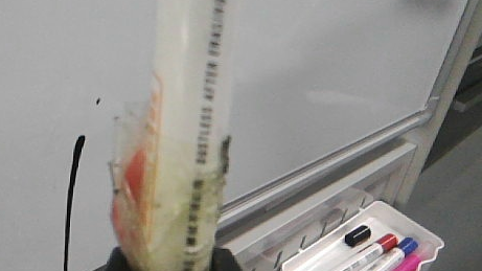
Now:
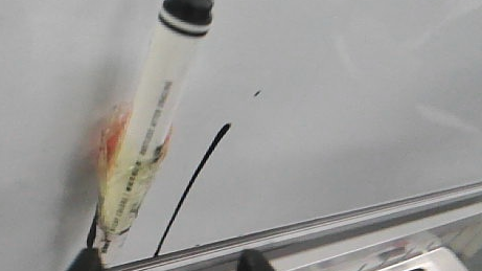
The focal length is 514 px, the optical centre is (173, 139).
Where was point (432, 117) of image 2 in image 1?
[298, 79]
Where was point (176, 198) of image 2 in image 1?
[62, 221]
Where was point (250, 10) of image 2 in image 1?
[52, 20]
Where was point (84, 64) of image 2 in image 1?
out of view
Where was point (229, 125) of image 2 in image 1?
[83, 136]
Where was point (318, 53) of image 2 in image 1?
[147, 45]
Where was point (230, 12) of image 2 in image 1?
[31, 25]
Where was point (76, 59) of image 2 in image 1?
out of view
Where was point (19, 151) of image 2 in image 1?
out of view
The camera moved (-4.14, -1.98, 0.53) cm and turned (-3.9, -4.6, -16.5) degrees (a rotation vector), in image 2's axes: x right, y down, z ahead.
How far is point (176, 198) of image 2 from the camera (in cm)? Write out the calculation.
Same point in image 1: (62, 221)
Lens distortion: small
Corrected for the turn = (62, 221) rotated by (3.9, 4.6, 16.5) degrees = (91, 157)
Shift in x = 91 - 176 = -85 px
Pixels from centre = 91 - 173 = -82 px
Depth = (focal length * move right - pixels from centre * move ahead) / shift = (514 * (-4.14) - (-82) * 0.53) / (-85) = (-2127.96 - (-43.46)) / (-85) = -2084.5 / (-85) = 24.5 cm
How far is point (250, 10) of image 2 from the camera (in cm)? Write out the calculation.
Same point in image 1: (52, 20)
Lens distortion: small
Corrected for the turn = (52, 20) rotated by (3.9, 4.6, 16.5) degrees = (136, -39)
Shift in x = 136 - 250 = -114 px
Pixels from centre = 136 - 173 = -37 px
Depth = (focal length * move right - pixels from centre * move ahead) / shift = (514 * (-4.14) - (-37) * 0.53) / (-114) = (-2127.96 - (-19.61)) / (-114) = -2108.35 / (-114) = 18.5 cm
